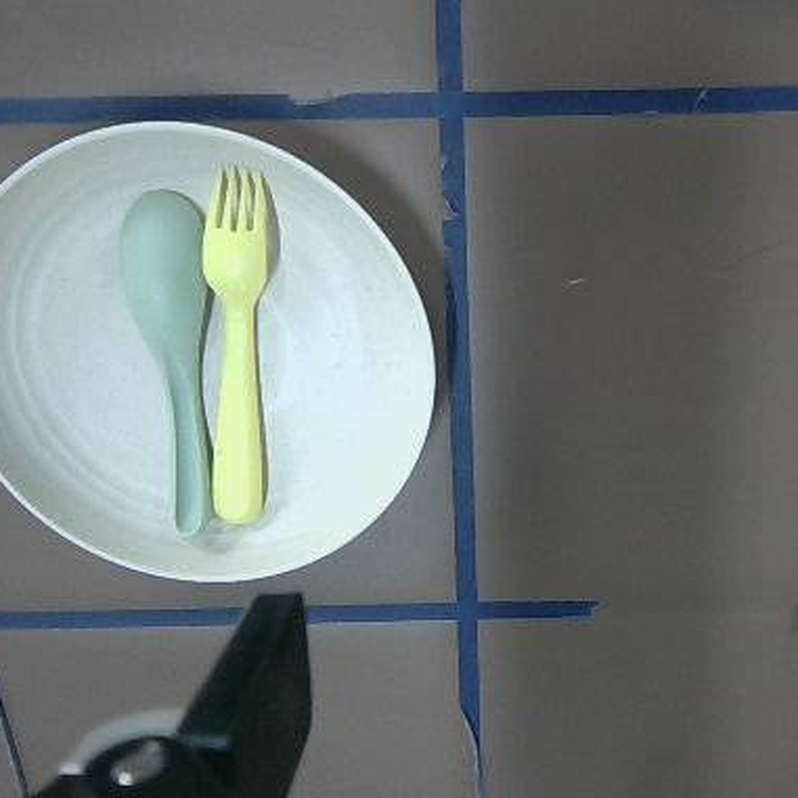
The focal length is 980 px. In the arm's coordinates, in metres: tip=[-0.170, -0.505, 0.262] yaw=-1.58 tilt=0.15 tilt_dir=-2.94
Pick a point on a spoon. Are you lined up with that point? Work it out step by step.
Spoon: pixel (164, 231)
Going straight down, the gripper lands at: (548, 248)
Gap right in the picture ≈ -0.153 m
Gap up in the picture ≈ 0.015 m
Picture right, in the arm's axes = (cos(yaw), sin(yaw)) = (cos(-1.58), sin(-1.58)) = (-0.009, -1.000)
Picture up, in the arm's axes = (-sin(yaw), cos(yaw)) = (1.000, -0.009)
Move = gap right · picture right + gap up · picture up = -0.153 · (-0.009, -1.000) + 0.015 · (1.000, -0.009) = (0.016, 0.153) m
Goal = tip + move = (-0.170, -0.505) + (0.016, 0.153) = (-0.154, -0.352) m
Length of the move = √(0.016² + 0.153²) = 0.154 m
Lined up (within 0.02 m)? 0.154 ≥ 0.02, so no
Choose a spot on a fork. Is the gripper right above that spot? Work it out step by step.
Fork: pixel (239, 210)
Going straight down, the gripper lands at: (548, 248)
Gap right in the picture ≈ -0.123 m
Gap up in the picture ≈ 0.022 m
Picture right, in the arm's axes = (cos(yaw), sin(yaw)) = (cos(-1.58), sin(-1.58)) = (-0.009, -1.000)
Picture up, in the arm's axes = (-sin(yaw), cos(yaw)) = (1.000, -0.009)
Move = gap right · picture right + gap up · picture up = -0.123 · (-0.009, -1.000) + 0.022 · (1.000, -0.009) = (0.023, 0.123) m
Goal = tip + move = (-0.170, -0.505) + (0.023, 0.123) = (-0.147, -0.382) m
Length of the move = √(0.023² + 0.123²) = 0.125 m
Lined up (within 0.02 m)? 0.125 ≥ 0.02, so no
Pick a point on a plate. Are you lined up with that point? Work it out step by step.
Plate: pixel (53, 373)
Going straight down, the gripper lands at: (548, 248)
Gap right in the picture ≈ -0.214 m
Gap up in the picture ≈ -0.048 m
Picture right, in the arm's axes = (cos(yaw), sin(yaw)) = (cos(-1.58), sin(-1.58)) = (-0.009, -1.000)
Picture up, in the arm's axes = (-sin(yaw), cos(yaw)) = (1.000, -0.009)
Move = gap right · picture right + gap up · picture up = -0.214 · (-0.009, -1.000) + (-0.048) · (1.000, -0.009) = (-0.046, 0.214) m
Goal = tip + move = (-0.170, -0.505) + (-0.046, 0.214) = (-0.216, -0.291) m
Length of the move = √((-0.046)² + 0.214²) = 0.219 m
Lined up (within 0.02 m)? 0.219 ≥ 0.02, so no
